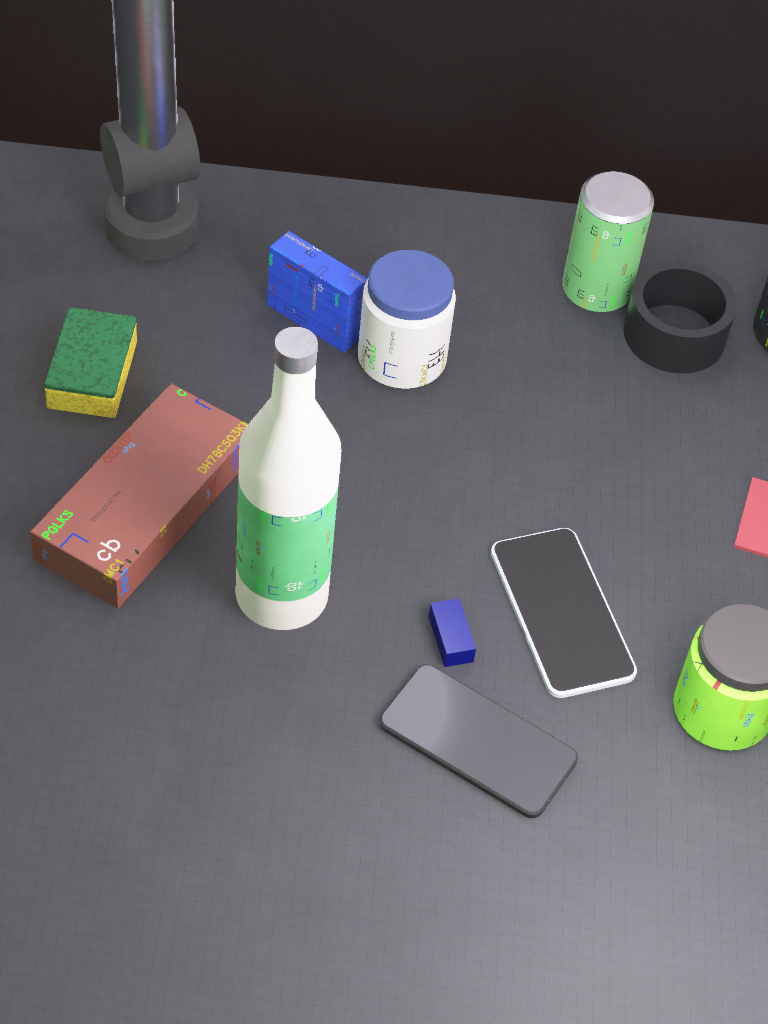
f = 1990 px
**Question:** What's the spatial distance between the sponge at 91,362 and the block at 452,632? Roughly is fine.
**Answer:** around 0.4 metres

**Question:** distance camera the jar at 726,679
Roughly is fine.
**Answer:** around 1.5 metres

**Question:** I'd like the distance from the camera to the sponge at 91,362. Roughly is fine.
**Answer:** around 1.7 metres

